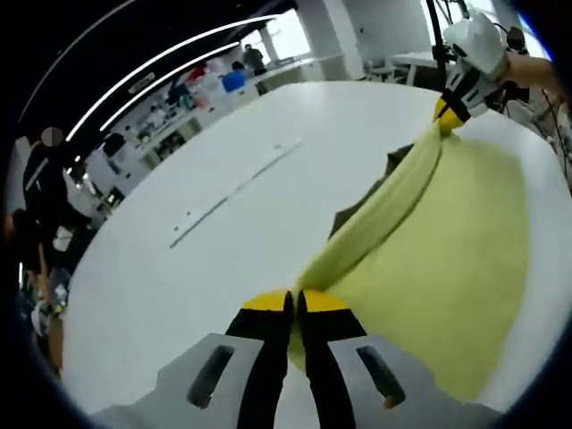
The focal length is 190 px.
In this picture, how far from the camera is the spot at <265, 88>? 119.5 in, roughly.
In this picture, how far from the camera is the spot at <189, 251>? 8.9 in, roughly.
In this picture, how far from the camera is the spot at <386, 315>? 4.3 in, roughly.
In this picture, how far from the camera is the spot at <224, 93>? 72.6 in, roughly.
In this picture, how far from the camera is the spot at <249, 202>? 10.0 in, roughly.
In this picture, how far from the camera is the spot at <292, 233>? 7.7 in, roughly.
